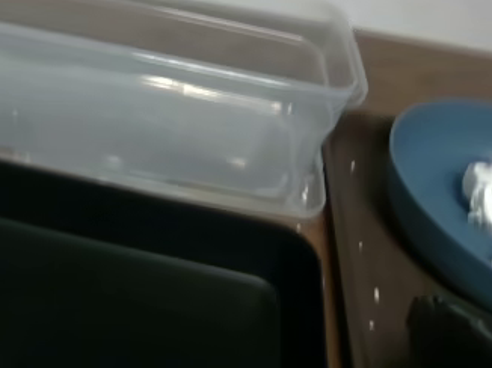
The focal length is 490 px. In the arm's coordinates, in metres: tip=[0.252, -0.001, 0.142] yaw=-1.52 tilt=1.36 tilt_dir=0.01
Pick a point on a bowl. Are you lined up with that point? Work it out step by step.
Bowl: at (455, 131)
Going straight down, the gripper lands: below the image
Gap right in the image ≈ 0.237 m
Gap up in the image ≈ 0.255 m
Image right, in the arm's axes = (cos(yaw), sin(yaw)) = (cos(-1.52), sin(-1.52)) = (0.051, -0.999)
Image up, in the arm's axes = (-sin(yaw), cos(yaw)) = (0.999, 0.051)
Move = gap right × image right + gap up × image up = 0.237 × (0.051, -0.999) + 0.255 × (0.999, 0.051) = (0.267, -0.224) m
Goal = tip + move = (0.252, -0.001) + (0.267, -0.224) = (0.519, -0.225) m
Distance to move = √(0.267² + (-0.224)²) = 0.349 m
Lined up (within 0.02 m)? 0.349 ≥ 0.02, so no
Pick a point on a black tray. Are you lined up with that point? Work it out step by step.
Black tray: at (136, 297)
Going straight down, the gripper lands: below the image
Gap right in the image ≈ 0.001 m
Gap up in the image ≈ 0.103 m
Image right, in the arm's axes = (cos(yaw), sin(yaw)) = (cos(-1.52), sin(-1.52)) = (0.051, -0.999)
Image up, in the arm's axes = (-sin(yaw), cos(yaw)) = (0.999, 0.051)
Move = gap right × image right + gap up × image up = 0.001 × (0.051, -0.999) + 0.103 × (0.999, 0.051) = (0.103, 0.004) m
Goal = tip + move = (0.252, -0.001) + (0.103, 0.004) = (0.355, 0.003) m
Distance to move = √(0.103² + 0.004²) = 0.103 m
Lined up (within 0.02 m)? 0.103 ≥ 0.02, so no
